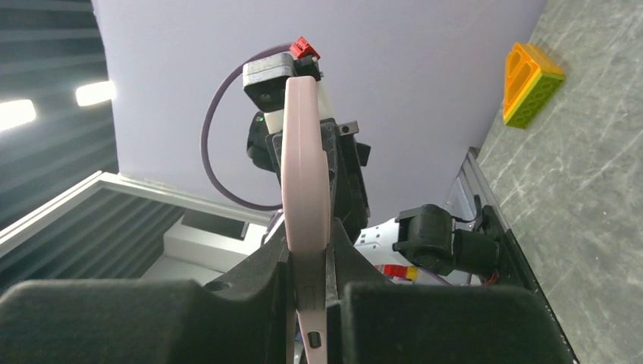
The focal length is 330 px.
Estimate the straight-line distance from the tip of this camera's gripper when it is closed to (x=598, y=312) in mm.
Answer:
310

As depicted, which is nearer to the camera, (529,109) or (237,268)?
(237,268)

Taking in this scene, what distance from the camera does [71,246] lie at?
8.167ft

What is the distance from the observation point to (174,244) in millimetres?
3555

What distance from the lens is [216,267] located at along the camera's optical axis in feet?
11.781

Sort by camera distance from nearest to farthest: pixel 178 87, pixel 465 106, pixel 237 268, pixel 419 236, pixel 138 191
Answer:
1. pixel 237 268
2. pixel 419 236
3. pixel 465 106
4. pixel 178 87
5. pixel 138 191

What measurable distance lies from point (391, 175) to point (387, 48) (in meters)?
0.283

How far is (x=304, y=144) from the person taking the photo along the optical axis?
0.308ft

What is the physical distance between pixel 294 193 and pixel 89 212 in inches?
123.62

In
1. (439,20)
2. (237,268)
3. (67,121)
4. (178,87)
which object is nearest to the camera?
(237,268)

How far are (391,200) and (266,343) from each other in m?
0.768

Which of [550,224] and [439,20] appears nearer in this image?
[550,224]

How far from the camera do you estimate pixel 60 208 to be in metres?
0.766

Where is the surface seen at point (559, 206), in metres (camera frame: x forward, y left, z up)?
(0.383, -0.274, -0.031)

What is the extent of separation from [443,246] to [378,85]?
1.215ft

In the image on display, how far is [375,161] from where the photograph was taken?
2.515ft

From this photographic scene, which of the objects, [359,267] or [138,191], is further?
[138,191]

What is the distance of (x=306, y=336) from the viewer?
4.54 inches

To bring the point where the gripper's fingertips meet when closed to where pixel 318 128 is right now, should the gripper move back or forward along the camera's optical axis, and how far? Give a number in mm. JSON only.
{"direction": "back", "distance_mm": 48}

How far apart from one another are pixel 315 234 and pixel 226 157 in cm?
77.6

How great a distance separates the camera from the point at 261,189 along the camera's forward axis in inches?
33.72

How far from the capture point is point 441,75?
2.119 feet

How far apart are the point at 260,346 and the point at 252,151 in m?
0.318

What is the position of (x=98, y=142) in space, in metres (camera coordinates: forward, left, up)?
(2.521, 1.774, 0.296)

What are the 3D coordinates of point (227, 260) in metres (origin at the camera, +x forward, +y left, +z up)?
(3.516, 1.067, -0.856)

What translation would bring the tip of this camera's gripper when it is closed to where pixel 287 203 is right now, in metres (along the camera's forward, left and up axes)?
(-0.057, 0.005, 0.012)

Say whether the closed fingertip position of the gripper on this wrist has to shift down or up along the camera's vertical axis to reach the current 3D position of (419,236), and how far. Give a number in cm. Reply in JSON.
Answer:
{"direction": "down", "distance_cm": 5.9}
